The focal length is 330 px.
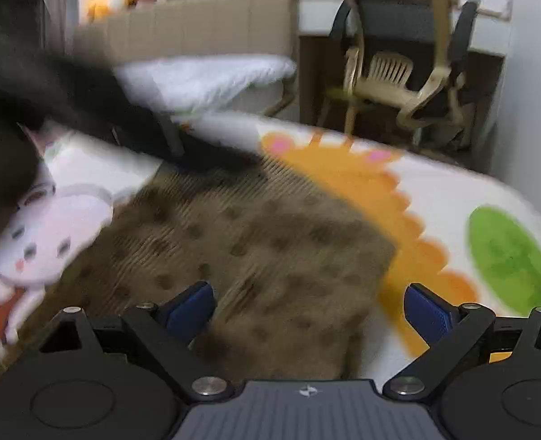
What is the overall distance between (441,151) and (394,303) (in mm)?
1513

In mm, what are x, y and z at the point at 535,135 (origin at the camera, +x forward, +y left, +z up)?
(820, -851, 276)

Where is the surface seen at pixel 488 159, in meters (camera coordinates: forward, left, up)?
(1.340, -1.022, 0.287)

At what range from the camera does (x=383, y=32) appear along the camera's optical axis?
1.174 metres

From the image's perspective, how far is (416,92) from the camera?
101.6 cm

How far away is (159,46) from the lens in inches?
59.10

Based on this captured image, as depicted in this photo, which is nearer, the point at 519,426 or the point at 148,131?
the point at 519,426

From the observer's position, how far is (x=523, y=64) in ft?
2.925

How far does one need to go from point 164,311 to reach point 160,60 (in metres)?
1.741

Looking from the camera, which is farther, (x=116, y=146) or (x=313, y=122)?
(x=313, y=122)

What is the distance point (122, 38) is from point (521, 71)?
1938mm

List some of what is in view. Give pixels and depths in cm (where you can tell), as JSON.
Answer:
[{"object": "tan chair", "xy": [399, 53], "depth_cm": 112.5}, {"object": "brown dotted garment", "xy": [259, 255]}, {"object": "cartoon-print bed", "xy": [447, 192], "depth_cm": 32.3}]

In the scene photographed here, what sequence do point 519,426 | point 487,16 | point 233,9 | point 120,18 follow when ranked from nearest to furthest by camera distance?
point 519,426, point 487,16, point 233,9, point 120,18

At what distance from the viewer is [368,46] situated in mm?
1198

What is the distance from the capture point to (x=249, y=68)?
1055 millimetres

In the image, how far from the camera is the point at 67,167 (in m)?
0.451

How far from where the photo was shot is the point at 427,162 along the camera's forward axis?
1.232 feet

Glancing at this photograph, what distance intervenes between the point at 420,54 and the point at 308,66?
1.968 ft
